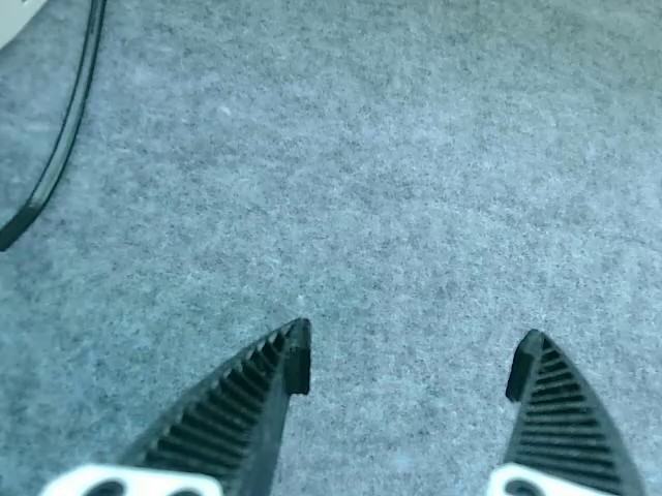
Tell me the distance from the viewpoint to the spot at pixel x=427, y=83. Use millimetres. Close to 220 mm.
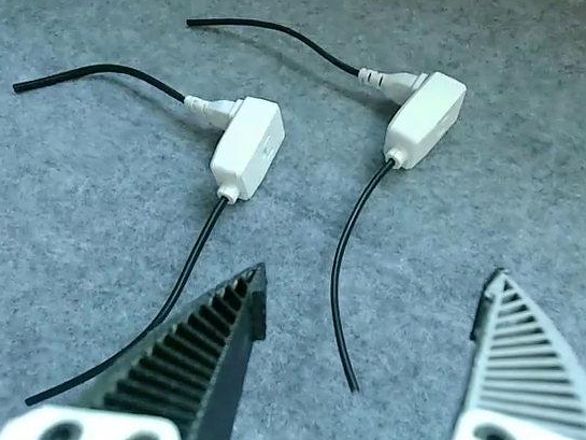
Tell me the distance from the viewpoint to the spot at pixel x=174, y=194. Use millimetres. Close to 262 mm.
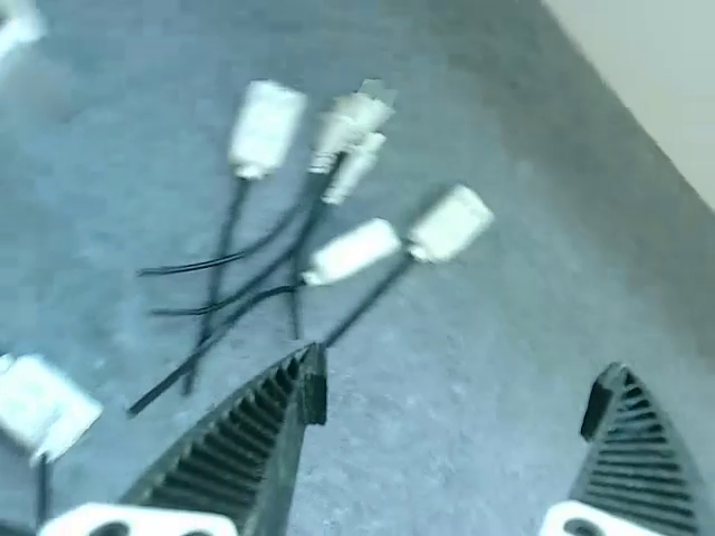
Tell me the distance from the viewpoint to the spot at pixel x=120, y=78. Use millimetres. Close to 306 mm.
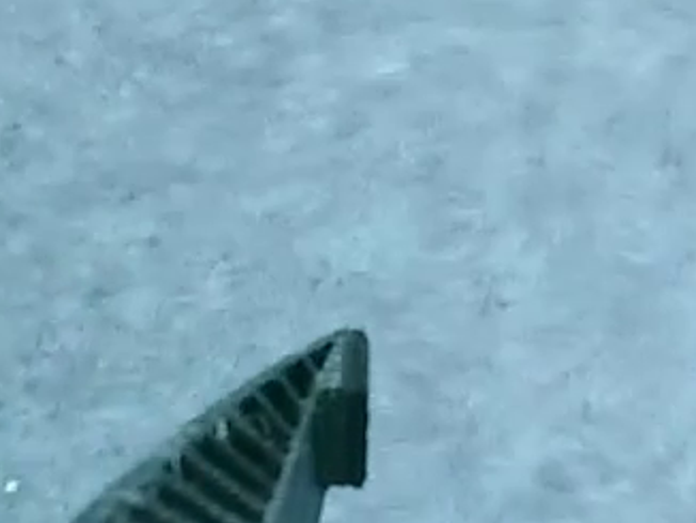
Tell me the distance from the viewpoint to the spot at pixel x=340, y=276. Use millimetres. Close to 212 mm.
